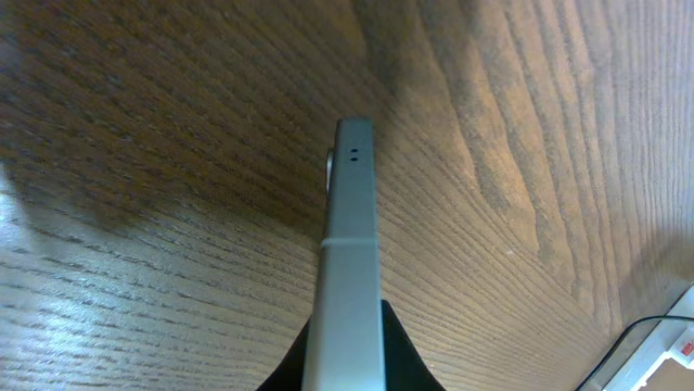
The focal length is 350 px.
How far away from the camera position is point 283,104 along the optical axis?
0.09 metres

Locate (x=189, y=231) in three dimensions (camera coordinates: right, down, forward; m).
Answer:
(-0.041, 0.009, 0.089)

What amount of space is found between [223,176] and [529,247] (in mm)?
167

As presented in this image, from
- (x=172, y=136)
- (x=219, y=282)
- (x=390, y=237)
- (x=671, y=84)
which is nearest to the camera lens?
(x=172, y=136)

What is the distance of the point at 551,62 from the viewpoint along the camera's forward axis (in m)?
0.13

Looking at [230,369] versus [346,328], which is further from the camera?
[230,369]

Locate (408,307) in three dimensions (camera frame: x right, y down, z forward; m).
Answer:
(0.026, 0.049, 0.155)

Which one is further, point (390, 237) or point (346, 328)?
point (390, 237)

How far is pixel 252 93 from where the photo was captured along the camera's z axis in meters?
0.08

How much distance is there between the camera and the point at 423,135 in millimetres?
114

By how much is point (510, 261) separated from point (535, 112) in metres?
0.08

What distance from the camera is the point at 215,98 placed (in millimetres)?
78

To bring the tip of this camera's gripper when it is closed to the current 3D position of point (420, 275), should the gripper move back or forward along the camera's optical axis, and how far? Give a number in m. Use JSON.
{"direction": "forward", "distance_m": 0.053}

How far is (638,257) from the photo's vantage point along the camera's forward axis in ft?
1.01

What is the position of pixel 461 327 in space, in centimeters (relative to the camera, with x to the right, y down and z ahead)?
(6.1, 7.1, 19.1)

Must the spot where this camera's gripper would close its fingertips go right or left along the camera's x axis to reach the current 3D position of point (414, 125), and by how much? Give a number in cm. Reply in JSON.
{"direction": "right", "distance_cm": 2.1}

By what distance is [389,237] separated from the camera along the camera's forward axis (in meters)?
0.13

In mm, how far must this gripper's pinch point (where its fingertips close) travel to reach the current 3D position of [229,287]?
36

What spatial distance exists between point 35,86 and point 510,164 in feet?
0.49

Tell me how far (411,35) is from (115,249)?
0.09 meters

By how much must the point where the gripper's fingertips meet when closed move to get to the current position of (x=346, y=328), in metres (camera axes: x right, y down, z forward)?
(0.000, -0.014, -0.042)

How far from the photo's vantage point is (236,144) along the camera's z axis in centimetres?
8.5

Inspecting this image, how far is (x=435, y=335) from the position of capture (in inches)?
7.06

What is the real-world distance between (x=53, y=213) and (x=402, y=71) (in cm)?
9.0

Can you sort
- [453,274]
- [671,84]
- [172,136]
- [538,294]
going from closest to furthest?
[172,136], [453,274], [671,84], [538,294]

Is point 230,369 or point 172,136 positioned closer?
point 172,136
